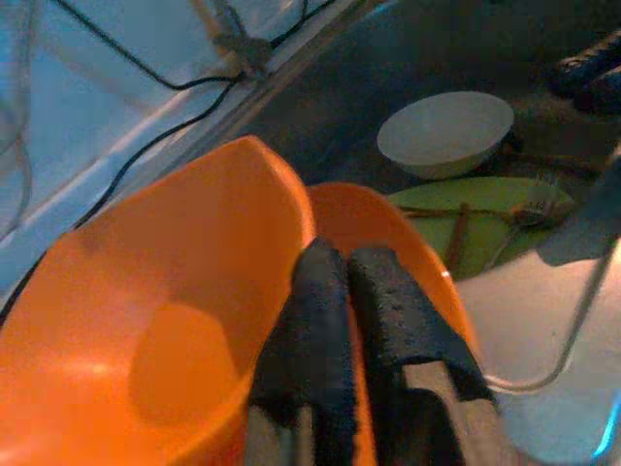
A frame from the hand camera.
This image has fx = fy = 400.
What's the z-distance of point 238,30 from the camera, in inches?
18.2 in

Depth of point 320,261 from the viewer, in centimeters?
8.6 cm

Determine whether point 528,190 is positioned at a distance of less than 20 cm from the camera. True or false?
false

